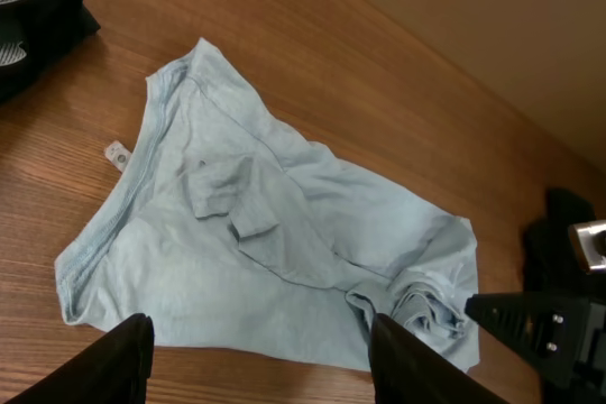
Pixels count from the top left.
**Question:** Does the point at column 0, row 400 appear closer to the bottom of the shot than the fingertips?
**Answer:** Yes.

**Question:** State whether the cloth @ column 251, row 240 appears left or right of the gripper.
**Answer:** Left.

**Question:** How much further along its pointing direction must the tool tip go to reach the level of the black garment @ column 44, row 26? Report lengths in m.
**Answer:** 0.188m.

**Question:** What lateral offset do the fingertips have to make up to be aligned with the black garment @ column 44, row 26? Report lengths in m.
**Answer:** Left by 0.142m.

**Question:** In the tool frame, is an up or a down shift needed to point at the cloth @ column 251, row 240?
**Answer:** Down.

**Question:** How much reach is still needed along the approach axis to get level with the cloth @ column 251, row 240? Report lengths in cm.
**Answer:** 21.2cm.

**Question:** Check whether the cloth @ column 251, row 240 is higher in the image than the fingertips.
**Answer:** Yes.

